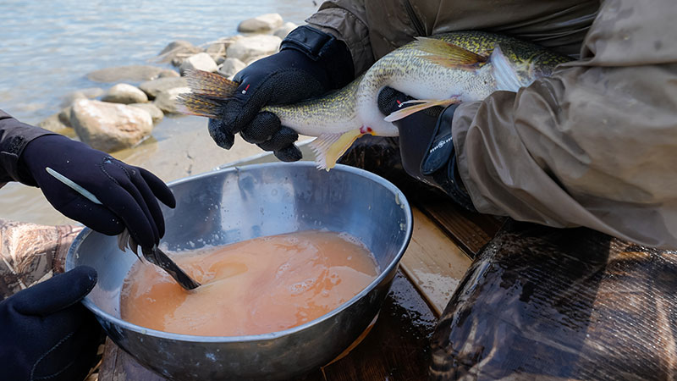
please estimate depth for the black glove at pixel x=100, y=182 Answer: Approx. 577 mm
